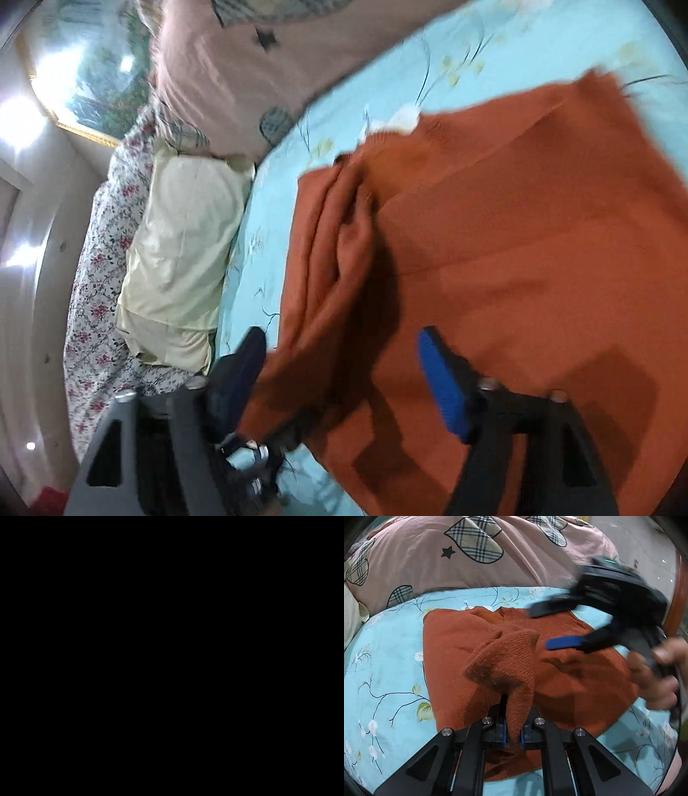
[INFO] lens-to-surface at (399, 666) distance: 17.8 centimetres
[INFO] the surface at (586, 739) → the surface at (429, 582) length: 49.3 centimetres
[INFO] distance camera to the surface at (551, 702): 15.2 centimetres
[INFO] Euclidean the surface at (551, 702)–the surface at (399, 666): 26.0 centimetres
[INFO] true distance the surface at (593, 594) to the surface at (576, 598): 1.6 centimetres
